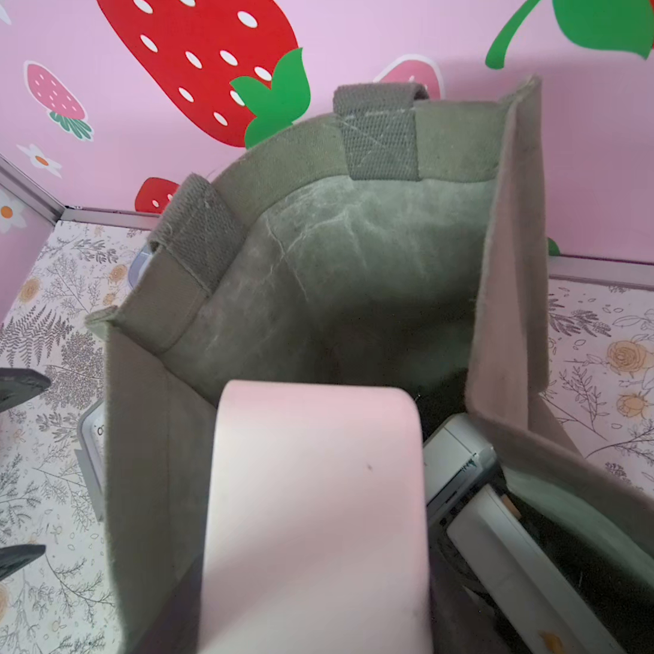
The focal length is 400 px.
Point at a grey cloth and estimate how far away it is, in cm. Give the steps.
Location: (374, 108)
Edges: (340, 130), (415, 131)
Size in the image = √((415 − 340)² + (131 − 130)²) = 75 px
Real size ≈ 3.0 cm
Distance = focal length × real size ÷ size in the image = 400 × 3.0 ÷ 75 = 16.0 cm
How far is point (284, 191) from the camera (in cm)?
19.2
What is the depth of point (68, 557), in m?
0.447
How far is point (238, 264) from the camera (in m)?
0.202
